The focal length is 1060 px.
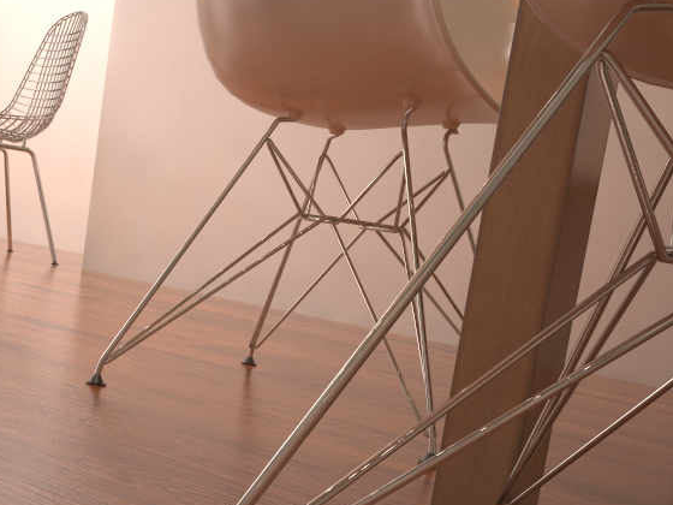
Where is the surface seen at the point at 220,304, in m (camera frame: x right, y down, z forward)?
(-0.33, 0.15, 3.06)

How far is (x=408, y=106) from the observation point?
4.67ft

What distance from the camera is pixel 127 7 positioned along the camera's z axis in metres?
3.61

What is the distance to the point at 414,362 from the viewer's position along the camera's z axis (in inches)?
91.7

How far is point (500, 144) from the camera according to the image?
99cm

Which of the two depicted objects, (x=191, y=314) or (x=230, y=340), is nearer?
(x=230, y=340)

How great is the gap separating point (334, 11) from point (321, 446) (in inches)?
20.7

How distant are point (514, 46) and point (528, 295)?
222 millimetres

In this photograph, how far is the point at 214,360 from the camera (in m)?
1.87

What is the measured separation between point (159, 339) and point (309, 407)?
0.59 meters

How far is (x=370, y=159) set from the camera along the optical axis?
3.08 meters

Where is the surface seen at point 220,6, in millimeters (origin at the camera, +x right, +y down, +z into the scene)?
(-152, -318, 1420)

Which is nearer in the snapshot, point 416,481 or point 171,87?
point 416,481

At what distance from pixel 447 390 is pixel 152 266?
175cm

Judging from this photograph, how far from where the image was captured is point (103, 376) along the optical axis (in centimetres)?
150

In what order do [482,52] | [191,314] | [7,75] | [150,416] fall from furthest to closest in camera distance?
[7,75]
[191,314]
[482,52]
[150,416]

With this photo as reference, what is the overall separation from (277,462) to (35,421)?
2.12ft

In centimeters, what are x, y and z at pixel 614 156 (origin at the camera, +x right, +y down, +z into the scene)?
(67, -23, 271)

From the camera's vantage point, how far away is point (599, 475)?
136cm

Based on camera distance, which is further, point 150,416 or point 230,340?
point 230,340

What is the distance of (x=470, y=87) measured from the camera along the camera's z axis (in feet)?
4.25

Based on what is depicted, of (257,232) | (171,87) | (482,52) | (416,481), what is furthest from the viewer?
(171,87)

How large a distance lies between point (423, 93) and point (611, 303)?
1446 millimetres
